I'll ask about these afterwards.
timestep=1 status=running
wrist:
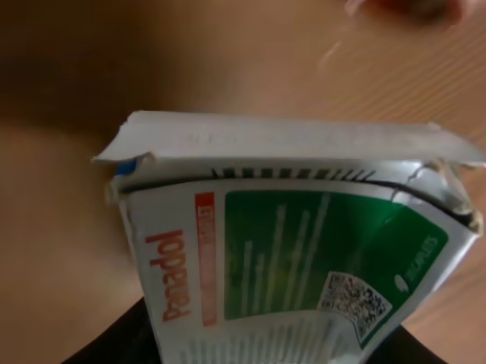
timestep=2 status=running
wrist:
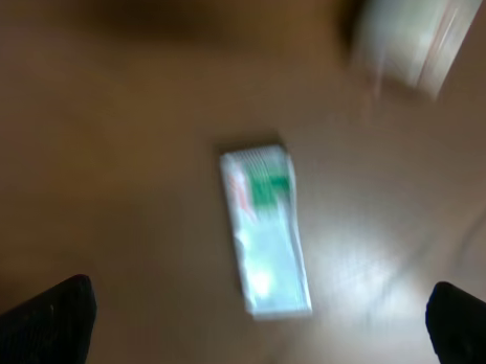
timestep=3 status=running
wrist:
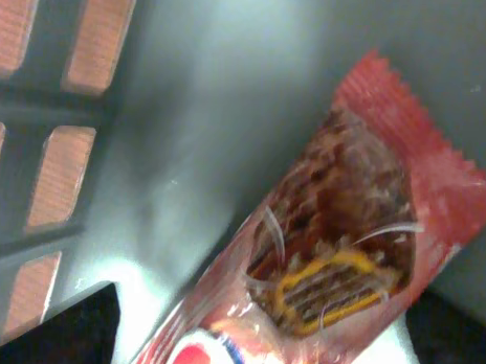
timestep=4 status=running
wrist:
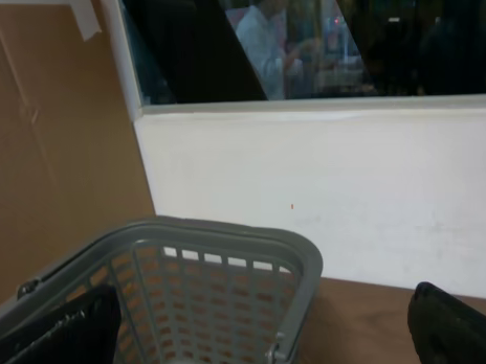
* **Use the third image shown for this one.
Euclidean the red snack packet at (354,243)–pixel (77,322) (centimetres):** 6.4
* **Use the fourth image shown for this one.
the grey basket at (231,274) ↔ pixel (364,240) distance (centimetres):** 34.0
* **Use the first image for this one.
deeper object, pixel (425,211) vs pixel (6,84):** pixel (6,84)
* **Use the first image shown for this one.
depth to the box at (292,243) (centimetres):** 5.9
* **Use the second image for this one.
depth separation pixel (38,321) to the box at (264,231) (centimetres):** 20.5
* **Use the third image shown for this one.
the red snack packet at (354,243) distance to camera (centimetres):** 7.8
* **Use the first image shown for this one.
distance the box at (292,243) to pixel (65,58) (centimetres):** 13.0
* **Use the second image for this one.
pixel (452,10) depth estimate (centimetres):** 19.4
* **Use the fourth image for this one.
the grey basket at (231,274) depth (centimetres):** 42.8
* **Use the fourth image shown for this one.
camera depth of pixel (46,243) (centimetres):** 57.1
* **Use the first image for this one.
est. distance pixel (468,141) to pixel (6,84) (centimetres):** 25.6
